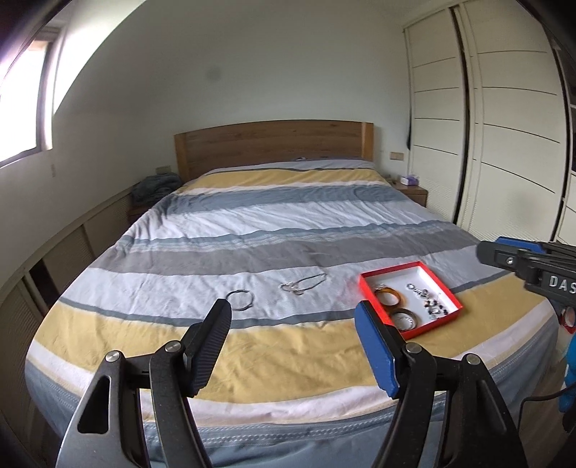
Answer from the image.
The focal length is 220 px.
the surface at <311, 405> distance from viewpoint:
28.4 centimetres.
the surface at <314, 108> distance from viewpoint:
174.7 centimetres.
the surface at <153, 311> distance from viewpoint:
45.9 centimetres.
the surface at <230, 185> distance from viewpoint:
148.4 centimetres.
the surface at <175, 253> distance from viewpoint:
72.3 centimetres.
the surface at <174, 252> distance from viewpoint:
72.3 centimetres.
